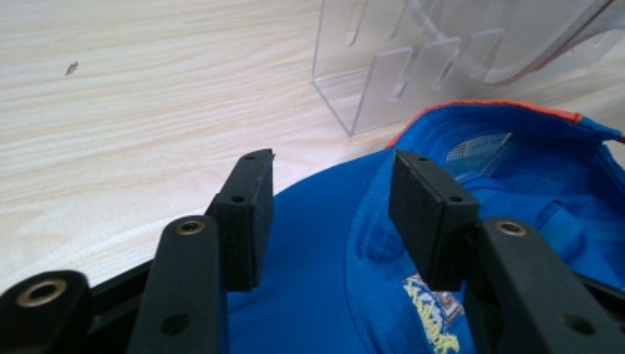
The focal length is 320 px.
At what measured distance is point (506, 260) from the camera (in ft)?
0.20

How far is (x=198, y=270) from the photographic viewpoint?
61 mm

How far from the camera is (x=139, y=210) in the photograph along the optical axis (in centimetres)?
18.0

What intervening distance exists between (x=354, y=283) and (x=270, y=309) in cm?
4.2

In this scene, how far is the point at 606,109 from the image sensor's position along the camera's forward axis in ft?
0.95

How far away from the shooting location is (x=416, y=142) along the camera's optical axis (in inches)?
7.08

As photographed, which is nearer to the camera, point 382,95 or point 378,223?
point 378,223

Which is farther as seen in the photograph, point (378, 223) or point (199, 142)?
point (199, 142)

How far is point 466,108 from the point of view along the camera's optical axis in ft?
0.60

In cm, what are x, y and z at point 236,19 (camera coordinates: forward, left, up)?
(30.1, 7.2, 14.9)

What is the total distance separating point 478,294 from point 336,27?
0.21 m

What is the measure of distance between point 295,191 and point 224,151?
0.271 feet

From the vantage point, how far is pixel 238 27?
294 millimetres

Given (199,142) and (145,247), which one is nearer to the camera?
(145,247)

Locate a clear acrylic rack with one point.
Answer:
[382,81]

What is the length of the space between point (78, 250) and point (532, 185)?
0.28m

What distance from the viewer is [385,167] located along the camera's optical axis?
0.17m

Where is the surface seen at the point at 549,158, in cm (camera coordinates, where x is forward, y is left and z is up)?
(21.6, -16.1, 1.3)
